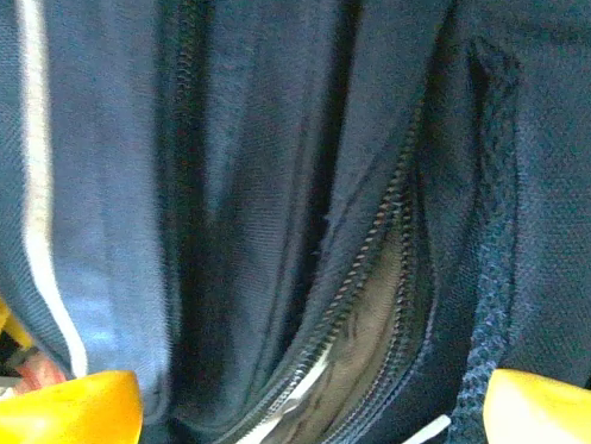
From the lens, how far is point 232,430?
12.7 centimetres

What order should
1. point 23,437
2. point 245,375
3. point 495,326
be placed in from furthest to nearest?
point 245,375 → point 495,326 → point 23,437

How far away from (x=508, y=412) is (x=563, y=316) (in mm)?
22

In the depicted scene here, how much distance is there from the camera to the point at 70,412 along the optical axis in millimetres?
73

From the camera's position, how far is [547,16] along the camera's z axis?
0.093 m

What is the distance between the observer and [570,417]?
7.0 centimetres

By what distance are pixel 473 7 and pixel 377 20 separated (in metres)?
0.021

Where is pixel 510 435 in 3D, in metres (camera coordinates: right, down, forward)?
(0.039, 0.039, 0.083)

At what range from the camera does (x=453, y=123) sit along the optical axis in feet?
0.307

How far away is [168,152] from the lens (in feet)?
0.365

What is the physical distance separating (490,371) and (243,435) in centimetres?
6.8

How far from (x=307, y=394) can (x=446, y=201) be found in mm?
59

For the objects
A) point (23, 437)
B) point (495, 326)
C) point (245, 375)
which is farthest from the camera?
point (245, 375)

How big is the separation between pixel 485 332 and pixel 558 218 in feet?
0.087

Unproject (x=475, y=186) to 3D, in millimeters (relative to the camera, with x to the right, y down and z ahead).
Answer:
(36, -7, 94)

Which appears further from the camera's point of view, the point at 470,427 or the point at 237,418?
the point at 237,418

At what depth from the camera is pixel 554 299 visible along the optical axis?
0.088 meters

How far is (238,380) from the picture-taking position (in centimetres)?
12.4

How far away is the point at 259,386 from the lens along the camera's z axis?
0.388 feet

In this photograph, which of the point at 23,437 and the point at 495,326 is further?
the point at 495,326

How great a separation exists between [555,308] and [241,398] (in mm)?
80

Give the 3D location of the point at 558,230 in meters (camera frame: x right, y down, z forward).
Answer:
(0.049, 0.002, 0.086)
